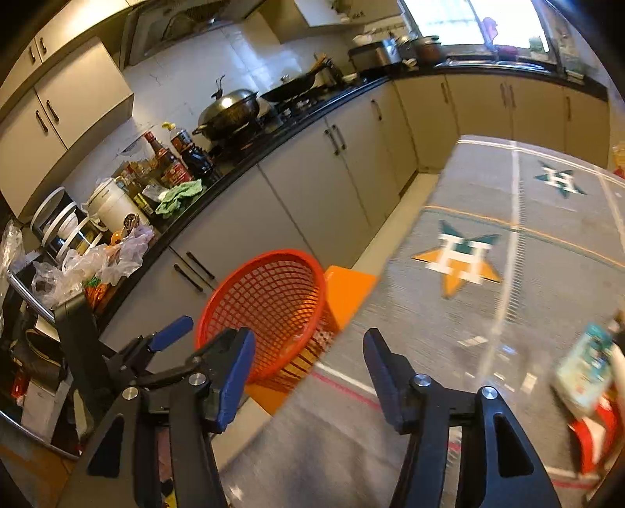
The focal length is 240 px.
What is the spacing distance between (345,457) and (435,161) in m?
1.768

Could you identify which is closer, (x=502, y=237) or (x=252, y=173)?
(x=502, y=237)

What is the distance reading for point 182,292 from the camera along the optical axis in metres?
0.683

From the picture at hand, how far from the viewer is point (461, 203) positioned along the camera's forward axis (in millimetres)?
266

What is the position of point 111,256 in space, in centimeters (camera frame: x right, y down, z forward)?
(-56.4, -3.9, 51.6)

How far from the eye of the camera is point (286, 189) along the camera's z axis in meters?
0.850

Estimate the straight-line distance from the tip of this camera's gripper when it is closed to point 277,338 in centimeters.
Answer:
33.4

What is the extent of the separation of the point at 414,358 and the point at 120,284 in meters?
0.721

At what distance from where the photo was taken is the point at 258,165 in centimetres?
74.3

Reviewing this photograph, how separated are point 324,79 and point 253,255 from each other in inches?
57.00

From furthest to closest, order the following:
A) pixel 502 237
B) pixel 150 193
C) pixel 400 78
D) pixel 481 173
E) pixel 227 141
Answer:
pixel 400 78 → pixel 227 141 → pixel 150 193 → pixel 481 173 → pixel 502 237

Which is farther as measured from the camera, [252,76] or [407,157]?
[407,157]

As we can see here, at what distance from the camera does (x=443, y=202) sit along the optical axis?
0.925 ft

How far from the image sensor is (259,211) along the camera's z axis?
31.46 inches

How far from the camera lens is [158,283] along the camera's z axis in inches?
24.46

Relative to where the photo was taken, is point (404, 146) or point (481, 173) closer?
point (481, 173)

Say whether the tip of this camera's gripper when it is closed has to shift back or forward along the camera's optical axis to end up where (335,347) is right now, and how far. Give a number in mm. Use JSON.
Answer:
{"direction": "forward", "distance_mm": 92}

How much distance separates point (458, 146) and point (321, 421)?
497 mm

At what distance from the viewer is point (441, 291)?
209 mm

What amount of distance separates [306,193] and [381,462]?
906 mm

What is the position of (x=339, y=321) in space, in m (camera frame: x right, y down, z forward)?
(0.061, 0.100, 0.455)

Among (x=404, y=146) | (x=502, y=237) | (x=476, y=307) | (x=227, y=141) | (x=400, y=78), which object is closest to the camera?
(x=476, y=307)

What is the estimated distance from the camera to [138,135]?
79.0 centimetres

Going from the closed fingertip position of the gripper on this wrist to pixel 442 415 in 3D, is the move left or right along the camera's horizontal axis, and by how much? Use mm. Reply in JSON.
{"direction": "right", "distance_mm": 41}

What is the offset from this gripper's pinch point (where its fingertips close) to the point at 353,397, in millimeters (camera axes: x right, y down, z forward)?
(38, 72, 52)

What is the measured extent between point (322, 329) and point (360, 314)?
56 millimetres

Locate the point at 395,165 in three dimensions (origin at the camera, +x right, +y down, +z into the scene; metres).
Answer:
(0.540, -0.643, 1.311)
